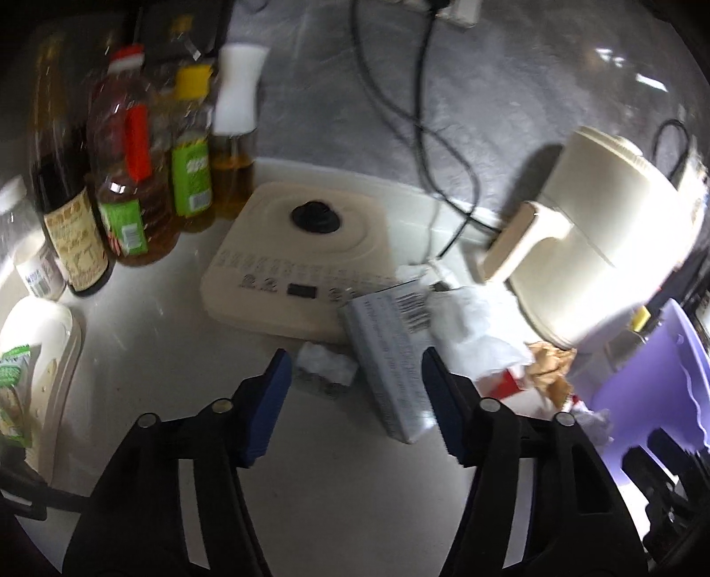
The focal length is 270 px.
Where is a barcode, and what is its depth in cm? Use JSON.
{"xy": [412, 305], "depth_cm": 19.4}
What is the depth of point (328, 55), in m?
0.236
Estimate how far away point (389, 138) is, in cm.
31.8
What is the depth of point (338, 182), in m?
0.352
